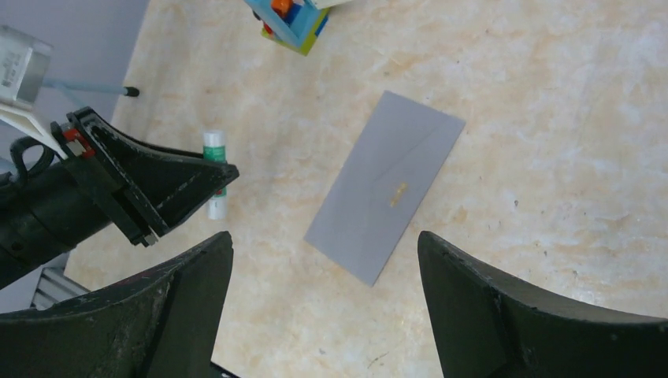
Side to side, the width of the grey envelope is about 108 mm.
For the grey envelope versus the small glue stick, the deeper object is the grey envelope.
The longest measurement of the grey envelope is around 221 mm.
